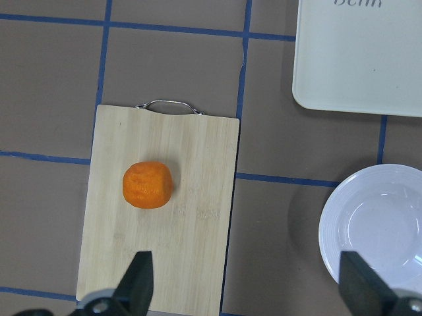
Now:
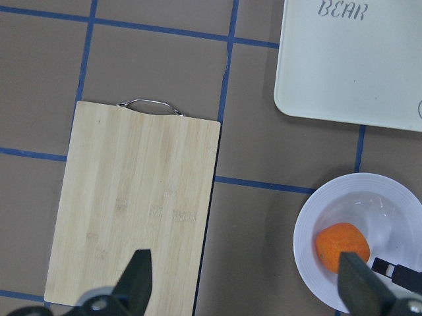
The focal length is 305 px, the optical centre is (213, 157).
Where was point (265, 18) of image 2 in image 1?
[280, 11]
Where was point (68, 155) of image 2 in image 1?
[91, 158]
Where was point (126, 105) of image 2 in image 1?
[145, 107]
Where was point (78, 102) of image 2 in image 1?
[98, 106]
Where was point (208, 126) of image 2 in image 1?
[227, 124]
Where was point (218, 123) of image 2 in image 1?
[237, 120]
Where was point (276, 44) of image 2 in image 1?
[292, 37]
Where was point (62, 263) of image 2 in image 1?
[92, 263]
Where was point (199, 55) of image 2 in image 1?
[215, 53]
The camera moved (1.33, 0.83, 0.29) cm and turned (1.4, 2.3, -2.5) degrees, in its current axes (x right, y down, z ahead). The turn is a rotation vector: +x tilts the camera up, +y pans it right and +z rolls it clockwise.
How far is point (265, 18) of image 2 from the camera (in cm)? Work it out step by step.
In image 1: (280, 11)
Lens distortion: small
Corrected for the turn = (280, 11) rotated by (-1.4, -2.3, 2.5) degrees = (273, 24)
Parallax in x = 273 − 265 = 8 px, too small to triangulate
Depth by eye ≈ 52.0 cm
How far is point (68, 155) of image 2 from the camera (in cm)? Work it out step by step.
In image 1: (91, 158)
Lens distortion: small
Corrected for the turn = (91, 158) rotated by (-1.4, -2.3, 2.5) degrees = (76, 160)
Parallax in x = 76 − 68 = 8 px, too small to triangulate
Depth by eye ≈ 51.0 cm
